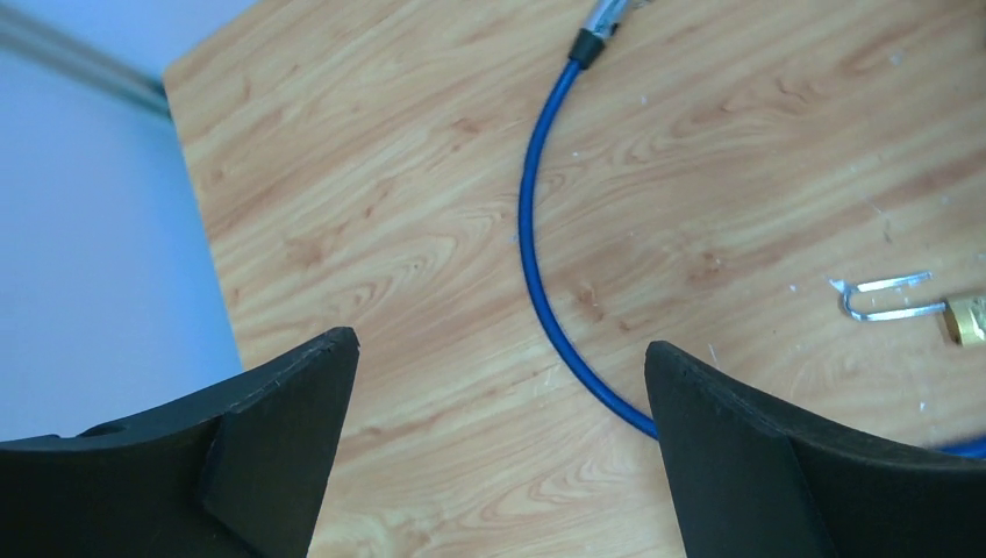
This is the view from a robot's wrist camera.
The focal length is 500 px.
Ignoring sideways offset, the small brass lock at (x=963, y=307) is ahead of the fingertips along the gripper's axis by 11.1 cm.
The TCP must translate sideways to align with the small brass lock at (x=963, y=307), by 28.6 cm to the right.
